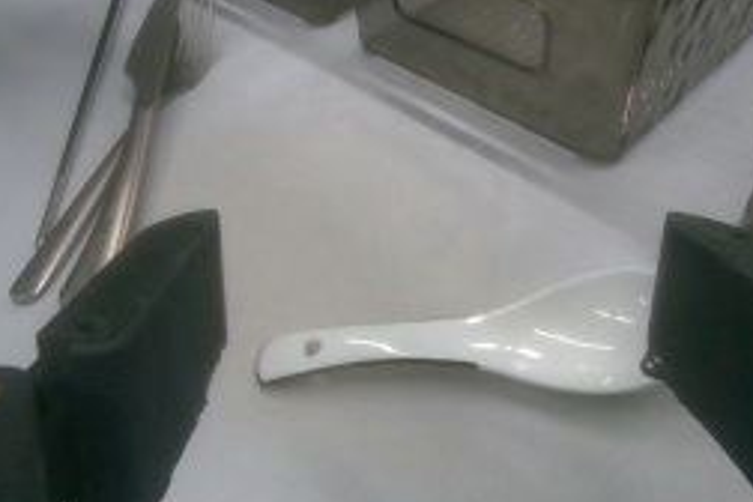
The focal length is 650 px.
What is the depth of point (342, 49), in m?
0.35
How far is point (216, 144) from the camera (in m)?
0.30
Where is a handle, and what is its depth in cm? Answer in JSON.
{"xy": [315, 348], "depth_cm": 21.2}
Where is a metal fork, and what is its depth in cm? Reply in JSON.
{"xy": [192, 49], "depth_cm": 35.0}
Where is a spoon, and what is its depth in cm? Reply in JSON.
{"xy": [563, 342], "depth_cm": 21.1}
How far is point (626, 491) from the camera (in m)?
0.18
